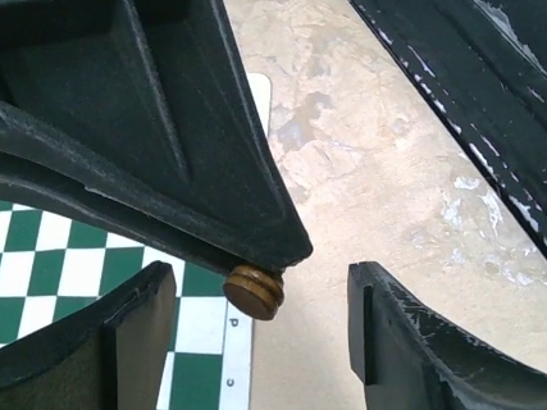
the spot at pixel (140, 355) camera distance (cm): 10.9
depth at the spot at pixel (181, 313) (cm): 38.4
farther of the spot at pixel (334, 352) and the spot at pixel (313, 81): spot at pixel (313, 81)
